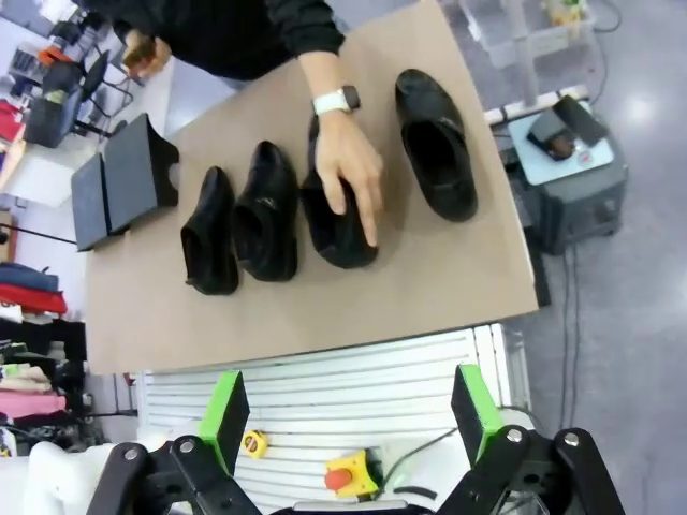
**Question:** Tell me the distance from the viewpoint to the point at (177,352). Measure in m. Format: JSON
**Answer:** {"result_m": 0.784}

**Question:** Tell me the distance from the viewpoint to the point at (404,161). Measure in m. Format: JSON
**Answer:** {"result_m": 0.598}

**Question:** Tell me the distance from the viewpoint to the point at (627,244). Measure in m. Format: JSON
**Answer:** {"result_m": 1.123}

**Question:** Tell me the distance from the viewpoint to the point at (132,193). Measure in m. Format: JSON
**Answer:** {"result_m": 0.842}

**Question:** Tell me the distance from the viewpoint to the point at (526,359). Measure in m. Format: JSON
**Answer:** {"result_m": 1.227}

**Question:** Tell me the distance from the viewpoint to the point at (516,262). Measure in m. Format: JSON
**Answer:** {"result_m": 0.495}

